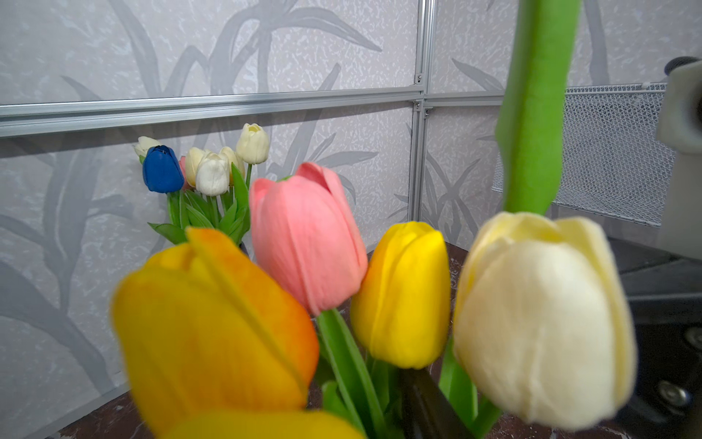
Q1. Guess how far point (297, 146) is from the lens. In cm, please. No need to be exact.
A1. 53

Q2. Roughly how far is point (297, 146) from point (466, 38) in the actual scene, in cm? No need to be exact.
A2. 48

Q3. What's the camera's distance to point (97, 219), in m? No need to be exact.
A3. 0.35

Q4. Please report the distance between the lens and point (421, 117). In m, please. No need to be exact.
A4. 0.71

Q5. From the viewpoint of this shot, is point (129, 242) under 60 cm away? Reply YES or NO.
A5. YES

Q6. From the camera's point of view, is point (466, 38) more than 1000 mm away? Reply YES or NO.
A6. NO

